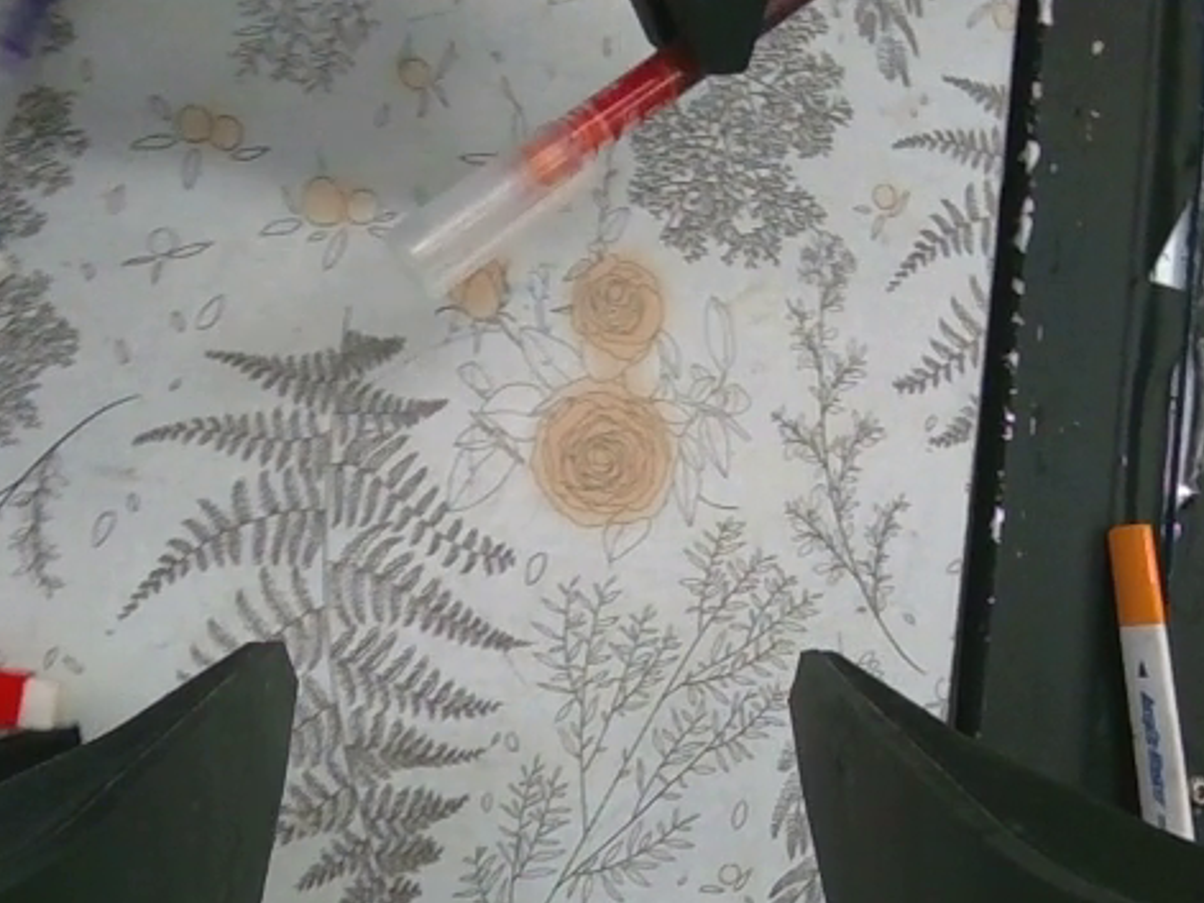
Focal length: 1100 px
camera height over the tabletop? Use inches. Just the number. 11.3
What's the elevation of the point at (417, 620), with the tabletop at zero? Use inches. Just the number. 0.0
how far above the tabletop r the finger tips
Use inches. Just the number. 5.6
